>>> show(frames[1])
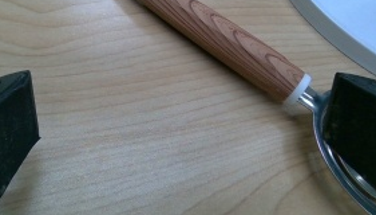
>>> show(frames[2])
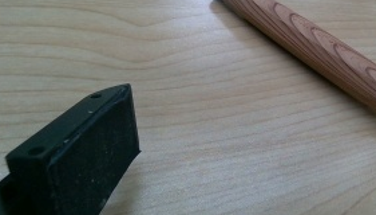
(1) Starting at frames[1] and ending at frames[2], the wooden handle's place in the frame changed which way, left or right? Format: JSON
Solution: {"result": "right"}
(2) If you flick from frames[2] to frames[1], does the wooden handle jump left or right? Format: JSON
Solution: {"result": "left"}
